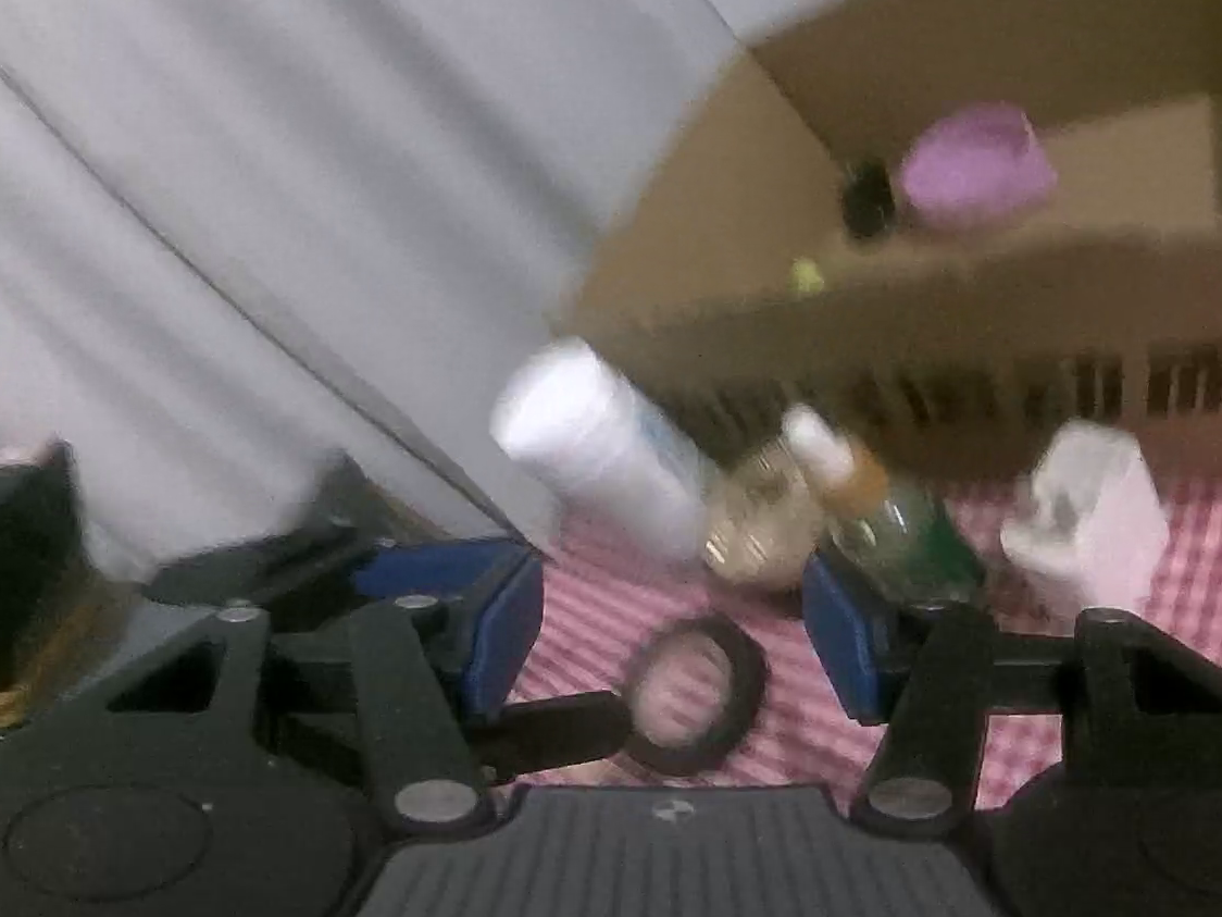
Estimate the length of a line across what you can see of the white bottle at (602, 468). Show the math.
Real size: about 4.4 cm
Opposite edges: (573, 503), (655, 407)
Size in pixels = sqrt((655 - 573)^2 + (503 - 407)^2) = 126 px
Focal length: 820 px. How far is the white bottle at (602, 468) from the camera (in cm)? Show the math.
Distance from the camera = focal length * real size / size in pixels = 820 * 4.4 / 126 = 28.6 cm
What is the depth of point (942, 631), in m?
0.090
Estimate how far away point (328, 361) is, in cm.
106.7
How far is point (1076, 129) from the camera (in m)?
0.342
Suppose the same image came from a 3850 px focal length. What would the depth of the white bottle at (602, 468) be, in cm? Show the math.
Distance from the camera = focal length * real size / size in pixels = 3850 * 4.4 / 126 = 134.4 cm
